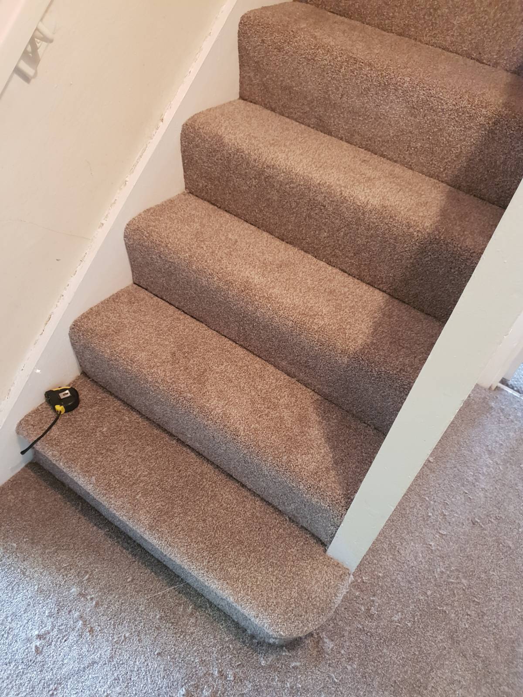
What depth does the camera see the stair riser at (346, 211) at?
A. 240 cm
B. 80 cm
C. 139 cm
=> C. 139 cm
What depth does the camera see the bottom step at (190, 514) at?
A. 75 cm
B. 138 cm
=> B. 138 cm
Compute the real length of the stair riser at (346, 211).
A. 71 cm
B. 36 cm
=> A. 71 cm
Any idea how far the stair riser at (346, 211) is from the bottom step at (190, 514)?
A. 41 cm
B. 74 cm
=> B. 74 cm
